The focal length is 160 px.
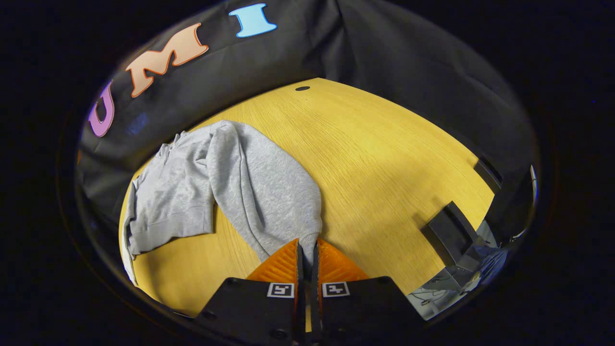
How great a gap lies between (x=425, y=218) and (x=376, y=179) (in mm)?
90

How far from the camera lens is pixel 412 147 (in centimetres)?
21.4

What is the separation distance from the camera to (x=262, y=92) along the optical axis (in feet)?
1.829

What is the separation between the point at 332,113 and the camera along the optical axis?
12.64 inches

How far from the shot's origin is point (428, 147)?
20.5cm

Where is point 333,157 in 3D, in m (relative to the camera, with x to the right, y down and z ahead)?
(0.039, -0.033, 0.231)

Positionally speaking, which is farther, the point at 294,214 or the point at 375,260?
the point at 294,214

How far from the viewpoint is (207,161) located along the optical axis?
0.229 m

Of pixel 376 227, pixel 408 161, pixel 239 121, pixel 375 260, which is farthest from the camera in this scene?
pixel 239 121

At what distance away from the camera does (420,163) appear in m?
0.191

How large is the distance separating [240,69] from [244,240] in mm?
656

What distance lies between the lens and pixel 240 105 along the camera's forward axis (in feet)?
1.686

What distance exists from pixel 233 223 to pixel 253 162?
120 mm

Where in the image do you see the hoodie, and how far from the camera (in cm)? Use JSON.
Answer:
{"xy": [178, 197], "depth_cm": 23.1}

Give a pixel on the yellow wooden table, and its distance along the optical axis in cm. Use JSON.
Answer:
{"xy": [384, 158], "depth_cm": 21.1}

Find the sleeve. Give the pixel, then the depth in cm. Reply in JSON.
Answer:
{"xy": [269, 187], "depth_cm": 20.9}

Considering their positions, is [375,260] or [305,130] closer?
[375,260]

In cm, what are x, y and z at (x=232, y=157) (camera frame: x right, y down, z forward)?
(-13.5, -3.9, 24.9)

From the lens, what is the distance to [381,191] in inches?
7.04

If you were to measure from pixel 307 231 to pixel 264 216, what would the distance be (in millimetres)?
65
